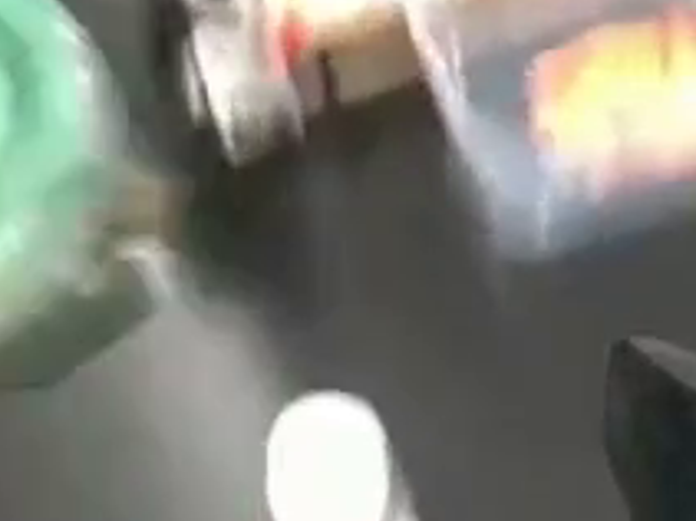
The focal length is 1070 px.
* **closer: point x=691, y=479 or point x=367, y=232:** point x=691, y=479
* **point x=202, y=357 depth estimate:** 58 centimetres
* **distance camera to point x=351, y=258:** 60 centimetres
